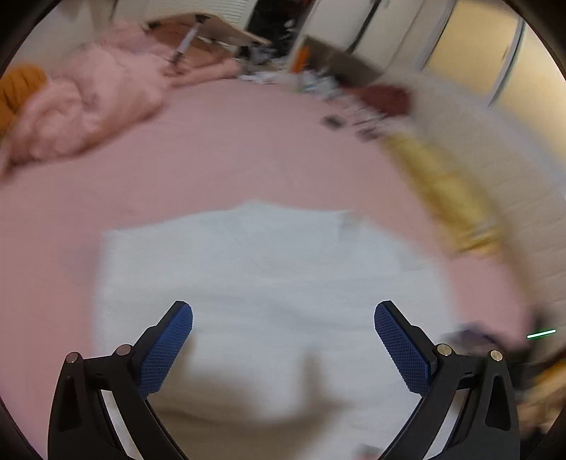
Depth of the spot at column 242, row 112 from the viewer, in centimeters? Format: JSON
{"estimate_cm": 55.3}
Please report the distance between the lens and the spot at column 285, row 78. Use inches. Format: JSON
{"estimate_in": 43.1}
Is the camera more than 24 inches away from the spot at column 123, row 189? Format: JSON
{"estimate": false}
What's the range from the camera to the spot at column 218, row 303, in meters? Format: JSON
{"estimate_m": 0.191}
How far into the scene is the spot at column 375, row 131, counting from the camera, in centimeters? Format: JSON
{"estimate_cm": 85.2}
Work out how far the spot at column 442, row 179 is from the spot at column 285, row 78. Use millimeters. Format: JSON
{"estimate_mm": 1104}
